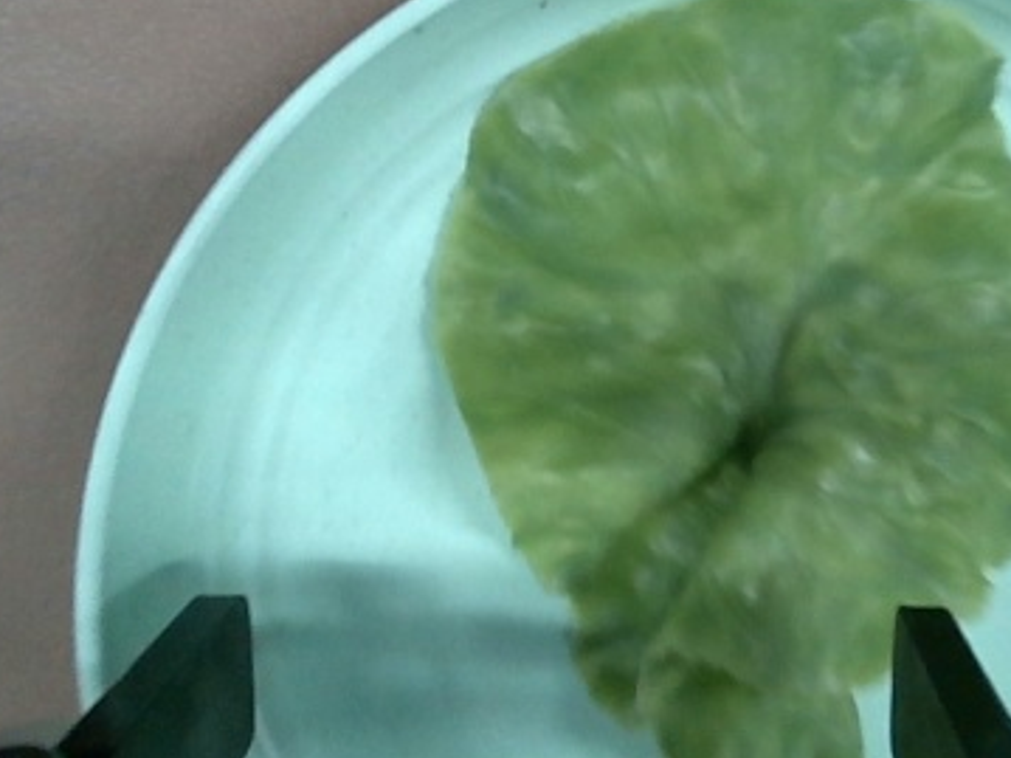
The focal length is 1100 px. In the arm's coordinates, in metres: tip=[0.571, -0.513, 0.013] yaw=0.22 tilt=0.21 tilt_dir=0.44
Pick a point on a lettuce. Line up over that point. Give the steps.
Lettuce: pixel (775, 376)
Spot straight below the gripper: (564, 631)
Gap right in the picture ≈ 0.034 m
Gap up in the picture ≈ 0.039 m
Picture right, in the arm's axes = (cos(yaw), sin(yaw)) = (cos(0.22), sin(0.22)) = (0.976, 0.218)
Picture up, in the arm's axes = (-sin(yaw), cos(yaw)) = (-0.218, 0.976)
Move = gap right × picture right + gap up × picture up = 0.034 × (0.976, 0.218) + 0.039 × (-0.218, 0.976) = (0.025, 0.045) m
Goal = tip + move = (0.571, -0.513) + (0.025, 0.045) = (0.596, -0.468) m
Length of the move = √(0.025² + 0.045²) = 0.051 m
Lined up already (within 0.02 m)? 0.051 ≥ 0.02, so no
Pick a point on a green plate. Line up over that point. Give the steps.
Green plate: pixel (297, 404)
Spot straight below the gripper: (564, 631)
Gap right in the picture ≈ -0.041 m
Gap up in the picture ≈ 0.039 m
Picture right, in the arm's axes = (cos(yaw), sin(yaw)) = (cos(0.22), sin(0.22)) = (0.976, 0.218)
Picture up, in the arm's axes = (-sin(yaw), cos(yaw)) = (-0.218, 0.976)
Move = gap right × picture right + gap up × picture up = -0.041 × (0.976, 0.218) + 0.039 × (-0.218, 0.976) = (-0.049, 0.029) m
Goal = tip + move = (0.571, -0.513) + (-0.049, 0.029) = (0.522, -0.484) m
Length of the move = √((-0.049)² + 0.029²) = 0.057 m
Lined up already (within 0.02 m)? 0.057 ≥ 0.02, so no
